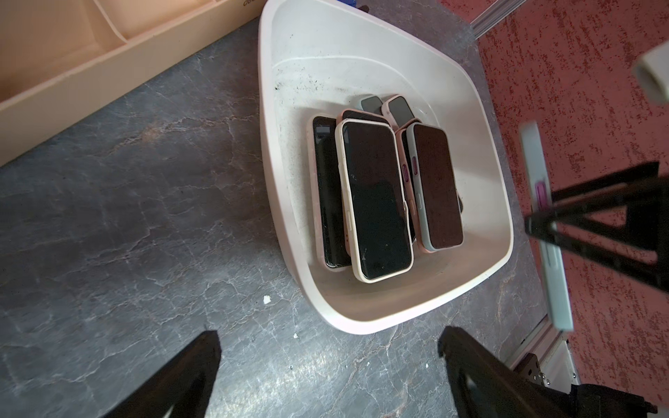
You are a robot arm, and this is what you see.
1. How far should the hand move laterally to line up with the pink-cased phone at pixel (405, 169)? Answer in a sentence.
For the fingers to line up with the pink-cased phone at pixel (405, 169), the hand should shift 0.090 meters to the right.
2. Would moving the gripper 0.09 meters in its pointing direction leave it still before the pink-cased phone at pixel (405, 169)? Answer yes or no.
Yes
